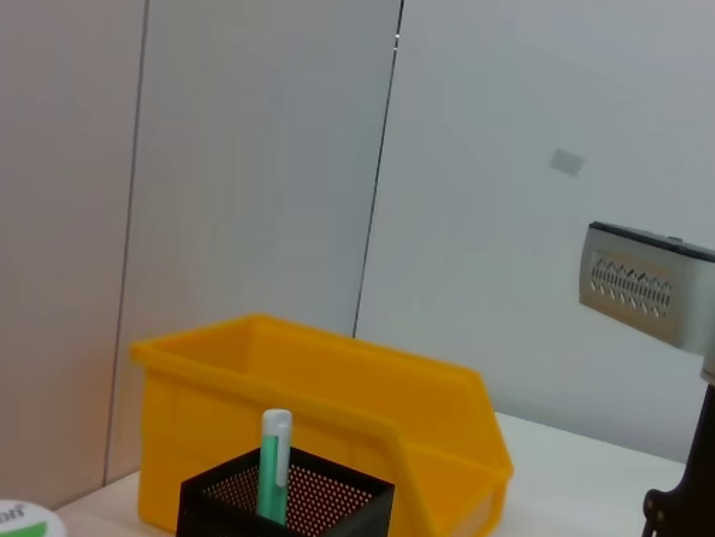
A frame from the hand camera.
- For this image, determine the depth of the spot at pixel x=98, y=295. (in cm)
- roughly 56.0 cm
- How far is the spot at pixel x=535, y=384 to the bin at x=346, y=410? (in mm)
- roughly 482 mm
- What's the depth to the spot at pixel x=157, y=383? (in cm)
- roughly 53.1 cm
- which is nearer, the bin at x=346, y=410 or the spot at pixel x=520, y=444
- the bin at x=346, y=410
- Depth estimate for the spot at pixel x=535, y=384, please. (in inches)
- roughly 35.9 in
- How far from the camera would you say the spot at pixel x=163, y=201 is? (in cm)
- roughly 60.1 cm
